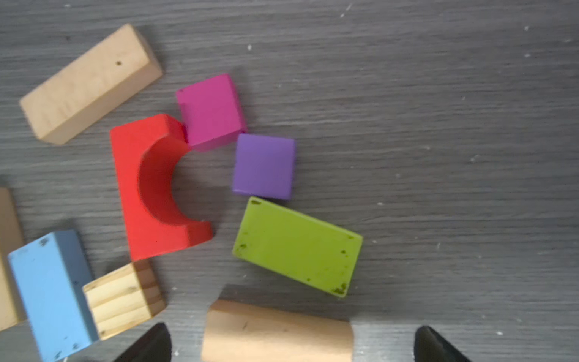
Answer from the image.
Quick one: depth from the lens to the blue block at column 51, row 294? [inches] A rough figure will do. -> The camera is 5in from the blue block at column 51, row 294.
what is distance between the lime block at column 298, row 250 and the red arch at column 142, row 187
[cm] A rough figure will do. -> 8cm
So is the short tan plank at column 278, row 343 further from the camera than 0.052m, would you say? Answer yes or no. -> yes
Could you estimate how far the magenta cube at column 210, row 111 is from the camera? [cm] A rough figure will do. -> About 14cm from the camera.
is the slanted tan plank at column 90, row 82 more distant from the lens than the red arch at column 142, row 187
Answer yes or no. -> yes
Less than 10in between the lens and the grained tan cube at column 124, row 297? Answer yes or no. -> yes
